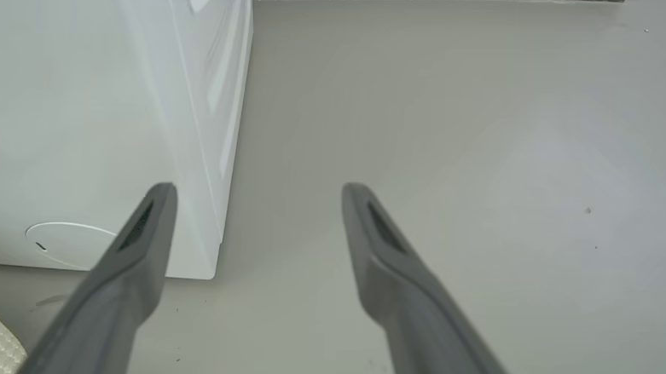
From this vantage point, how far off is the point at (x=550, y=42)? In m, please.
It's 0.772 metres away.

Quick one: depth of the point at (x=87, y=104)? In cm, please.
Roughly 21.8 centimetres from the viewpoint.

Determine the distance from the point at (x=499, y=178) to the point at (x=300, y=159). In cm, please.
Roughly 25.6 centimetres.

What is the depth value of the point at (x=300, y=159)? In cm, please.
I'd estimate 57.7 centimetres.

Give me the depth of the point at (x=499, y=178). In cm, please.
The camera is 58.8 centimetres from the point at (x=499, y=178).

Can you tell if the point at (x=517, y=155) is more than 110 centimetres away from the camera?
Nope.

